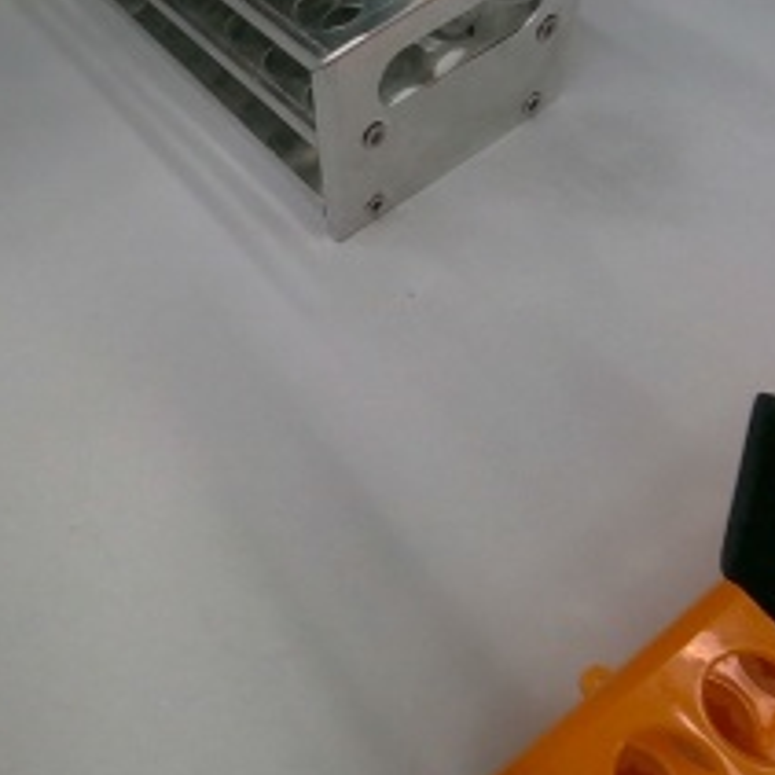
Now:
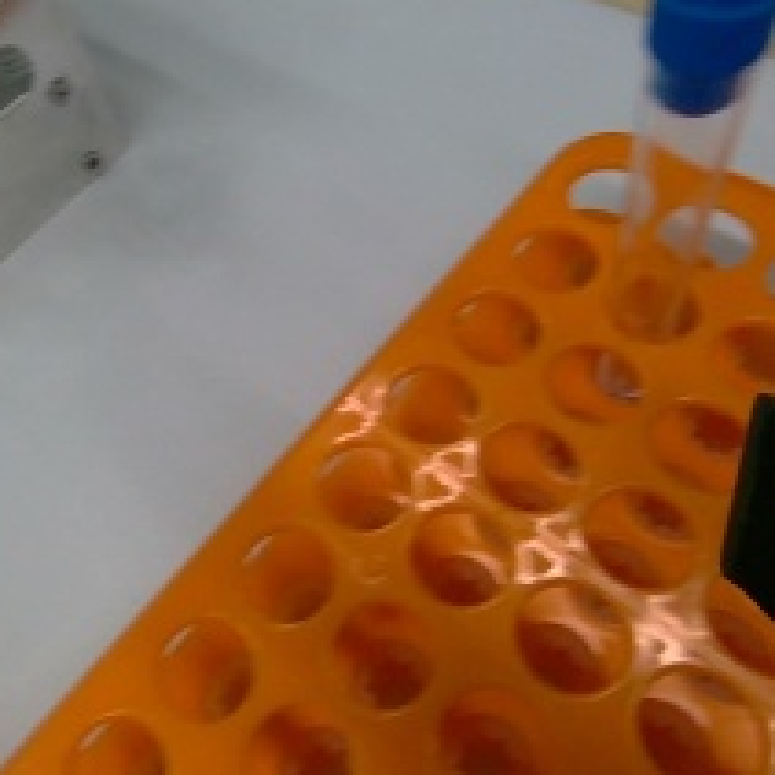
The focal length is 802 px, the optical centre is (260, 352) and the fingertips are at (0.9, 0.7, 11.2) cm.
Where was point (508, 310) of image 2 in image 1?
out of view
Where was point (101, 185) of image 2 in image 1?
[530, 127]
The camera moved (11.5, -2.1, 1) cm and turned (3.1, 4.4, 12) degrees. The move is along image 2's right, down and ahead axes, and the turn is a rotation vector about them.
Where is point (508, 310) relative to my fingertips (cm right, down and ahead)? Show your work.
In image 1: out of view, so can't triangulate
Depth by eye: about 17.1 cm
Right of the camera = (x - centre x) * depth / focal length = (508 - 260) * 17.1 / 802 = 5.3 cm
Down from the camera = (y - centre y) * depth / focal length = (310 - 352) * 17.1 / 802 = -0.9 cm
From the fingertips = (right, down, depth) - fingertips = (5.3, -0.9, 17.1) - (0.9, 0.7, 11.2) = (4.4, -1.6, 5.9) cm
Between the fingers? no
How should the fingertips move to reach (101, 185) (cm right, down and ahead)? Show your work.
In image 1: (530, 127)
Lens distortion: small
Corrected for the turn = (530, 127) rotated by (-3.1, -4.4, -12) degrees = (414, 134)
Disparity in x = 414 - 101 = 313 px
Pixels from centre = 414 - 260 = 154 px
Depth = (focal length * move right - pixels from centre * move ahead) / disparity = (802 * 11.5 - 154 * 1) / 313 = (9223 - 154) / 313 = 9069 / 313 = 29.0 cm
Right of the camera = (x - centre x) * depth / focal length = (101 - 260) * 29.0 / 802 = -5.7 cm
Down from the camera = (y - centre y) * depth / focal length = (185 - 352) * 29.0 / 802 = -6.0 cm
From the fingertips = (right, down, depth) - fingertips = (-5.7, -6.0, 29.0) - (0.9, 0.7, 11.2) = (-6.6, -6.7, 17.8) cm
Between the fingers? no
